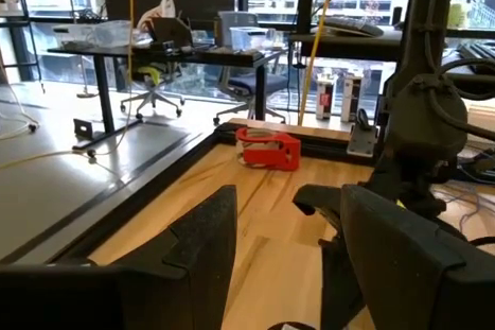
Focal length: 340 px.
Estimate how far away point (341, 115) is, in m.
3.308
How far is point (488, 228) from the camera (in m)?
0.495
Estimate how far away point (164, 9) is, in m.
3.342
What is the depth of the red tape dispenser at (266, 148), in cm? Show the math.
Actual size ~ 11.9 cm
Edges: (238, 145), (300, 153)
Apparent size = sqrt((300 - 238)**2 + (153 - 145)**2) = 63 px
Distance from the camera = focal length * actual size / apparent size = 340 * 11.9 / 63 = 64.2 cm
